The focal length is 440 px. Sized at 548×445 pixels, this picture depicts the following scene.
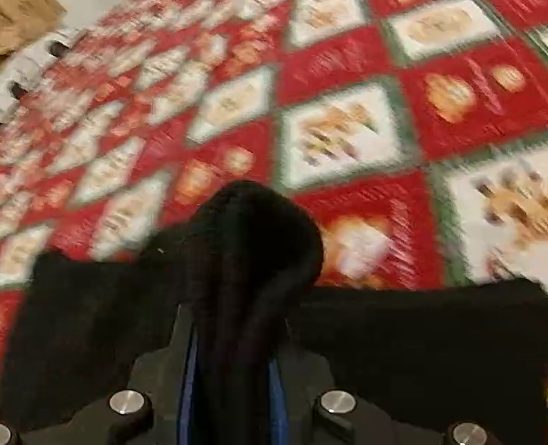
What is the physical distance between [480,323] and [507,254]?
0.175 ft

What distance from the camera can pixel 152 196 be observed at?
0.354 meters

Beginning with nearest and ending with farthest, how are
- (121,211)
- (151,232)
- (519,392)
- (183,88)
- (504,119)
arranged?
1. (519,392)
2. (504,119)
3. (151,232)
4. (121,211)
5. (183,88)

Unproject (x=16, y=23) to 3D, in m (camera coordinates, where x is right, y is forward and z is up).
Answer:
(-1.081, 1.490, 0.850)

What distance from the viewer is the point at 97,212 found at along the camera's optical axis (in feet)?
1.296

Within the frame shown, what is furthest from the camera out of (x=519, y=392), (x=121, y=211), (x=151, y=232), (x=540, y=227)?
(x=121, y=211)

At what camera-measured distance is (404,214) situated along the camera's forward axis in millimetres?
212

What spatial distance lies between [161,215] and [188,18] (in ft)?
1.746

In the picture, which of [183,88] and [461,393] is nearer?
[461,393]

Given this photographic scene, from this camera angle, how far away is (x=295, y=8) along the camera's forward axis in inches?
17.94

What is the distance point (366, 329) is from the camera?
0.153 meters

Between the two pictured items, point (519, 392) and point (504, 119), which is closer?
point (519, 392)

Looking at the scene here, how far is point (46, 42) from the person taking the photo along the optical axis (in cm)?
130.9

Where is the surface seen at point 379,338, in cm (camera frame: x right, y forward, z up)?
(3.8, 14.8, -4.1)

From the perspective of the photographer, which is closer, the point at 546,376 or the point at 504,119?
the point at 546,376

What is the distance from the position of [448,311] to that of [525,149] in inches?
4.37

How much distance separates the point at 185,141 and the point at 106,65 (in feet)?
1.691

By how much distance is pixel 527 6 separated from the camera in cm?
25.9

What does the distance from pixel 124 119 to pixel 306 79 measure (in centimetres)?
29.0

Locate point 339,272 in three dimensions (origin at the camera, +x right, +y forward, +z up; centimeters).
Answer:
(3.2, 21.0, -2.4)

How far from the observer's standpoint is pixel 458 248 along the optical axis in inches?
7.34

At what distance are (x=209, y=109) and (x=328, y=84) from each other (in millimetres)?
132

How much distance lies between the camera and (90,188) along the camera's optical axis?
0.441 metres
